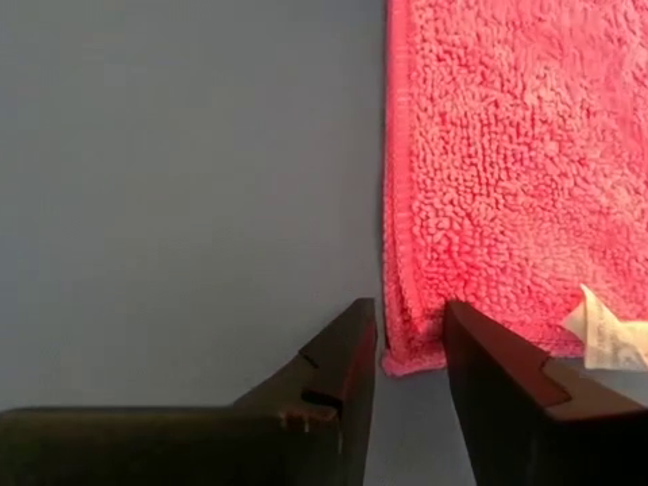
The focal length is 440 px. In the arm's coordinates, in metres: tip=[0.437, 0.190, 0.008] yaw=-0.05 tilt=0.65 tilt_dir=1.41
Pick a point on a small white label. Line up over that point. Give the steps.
Small white label: at (617, 336)
Spot straight below the gripper: (408, 321)
Gap right in the picture ≈ 0.056 m
Gap up in the picture ≈ -0.003 m
Picture right, in the arm's axes = (cos(yaw), sin(yaw)) = (cos(-0.05), sin(-0.05)) = (0.999, -0.050)
Picture up, in the arm's axes = (-sin(yaw), cos(yaw)) = (0.050, 0.999)
Move = gap right × picture right + gap up × picture up = 0.056 × (0.999, -0.050) + (-0.003) × (0.050, 0.999) = (0.056, -0.006) m
Goal = tip + move = (0.437, 0.190) + (0.056, -0.006) = (0.493, 0.184) m
Length of the move = √(0.056² + (-0.006)²) = 0.056 m
Lined up before moving (within 0.02 m)? 0.056 ≥ 0.02, so no
